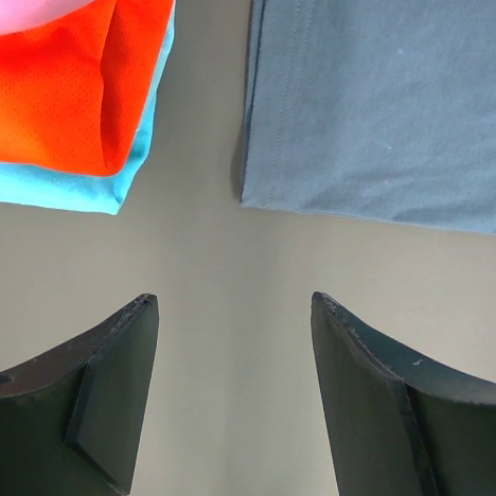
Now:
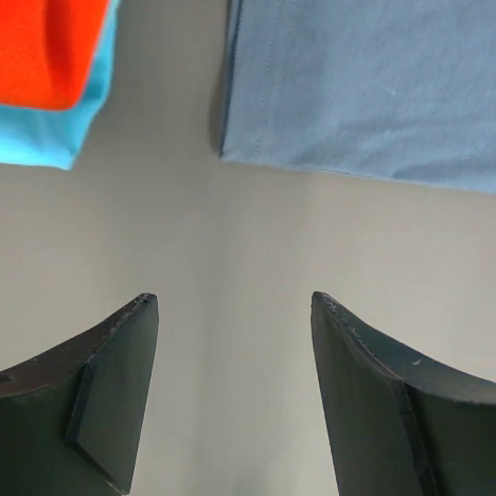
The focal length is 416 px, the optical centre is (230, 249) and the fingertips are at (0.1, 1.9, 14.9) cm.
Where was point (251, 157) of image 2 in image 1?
[266, 203]
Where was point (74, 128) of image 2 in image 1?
[121, 183]
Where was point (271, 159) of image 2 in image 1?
[284, 205]
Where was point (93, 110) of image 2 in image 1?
[137, 167]
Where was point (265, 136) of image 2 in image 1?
[277, 185]
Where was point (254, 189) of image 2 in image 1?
[270, 229]
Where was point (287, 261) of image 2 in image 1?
[303, 292]
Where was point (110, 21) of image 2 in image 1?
[152, 99]
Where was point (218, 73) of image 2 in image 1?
[238, 136]
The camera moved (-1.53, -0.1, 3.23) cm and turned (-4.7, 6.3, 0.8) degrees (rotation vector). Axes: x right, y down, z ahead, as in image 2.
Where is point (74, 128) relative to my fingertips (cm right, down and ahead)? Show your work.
Match in image 1: (121, 183)
Lens distortion: small
With the camera's turn undone = (121, 183) rotated by (4.7, -6.3, -0.8) degrees = (67, 146)
Parallax in y = 146 − 128 = 18 px
Pixels from centre = 146 − 249 = -103 px
Depth = (focal length × move down − pixels from centre × move ahead) ÷ parallax = (416 × (-0.1) − (-103) × 3.23) ÷ 18 = (-41.6 − (-332.69)) ÷ 18 = 291.09 ÷ 18 = 16.2 cm
Right of the camera = (x − centre x) × depth ÷ focal length = (74 − 230) × 16.2 ÷ 416 = -6.1 cm
Down from the camera = (y − centre y) × depth ÷ focal length = (128 − 249) × 16.2 ÷ 416 = -4.7 cm
Offset = (right, down, depth) − fingertips = (-6.1, -4.7, 16.2) − (0.1, 1.9, 14.9) = (-6.2, -6.6, 1.3) cm
If I closed now, would that point be between the fingertips? no
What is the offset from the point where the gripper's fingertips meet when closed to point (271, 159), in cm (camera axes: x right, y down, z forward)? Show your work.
Match in image 1: (284, 205)
Lens distortion: small
With the camera's turn undone = (284, 205) rotated by (4.7, -6.3, -0.8) degrees = (237, 170)
Parallax in x = 237 − 271 = -34 px
Pixels from centre = 237 − 230 = 7 px
Depth = (focal length × move right − pixels from centre × move ahead) ÷ parallax = (416 × (-1.53) − 7 × 3.23) ÷ (-34) = (-636.48 − 22.61) ÷ (-34) = -659.09 ÷ (-34) = 19.4 cm
Right of the camera = (x − centre x) × depth ÷ focal length = (271 − 230) × 19.4 ÷ 416 = 1.9 cm
Down from the camera = (y − centre y) × depth ÷ focal length = (159 − 249) × 19.4 ÷ 416 = -4.2 cm
Offset = (right, down, depth) − fingertips = (1.9, -4.2, 19.4) − (0.1, 1.9, 14.9) = (1.8, -6.1, 4.5) cm
If I closed now, would that point be between the fingertips? no
